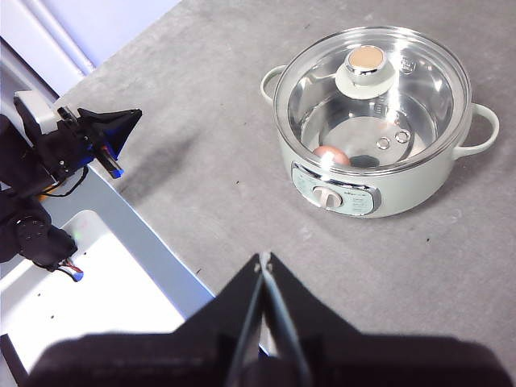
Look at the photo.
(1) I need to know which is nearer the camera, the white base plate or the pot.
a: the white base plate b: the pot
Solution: b
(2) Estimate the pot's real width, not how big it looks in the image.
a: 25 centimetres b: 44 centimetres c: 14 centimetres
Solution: a
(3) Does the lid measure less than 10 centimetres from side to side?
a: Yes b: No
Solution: b
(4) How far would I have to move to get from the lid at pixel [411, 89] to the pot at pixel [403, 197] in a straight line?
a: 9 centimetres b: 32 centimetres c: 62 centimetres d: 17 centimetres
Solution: d
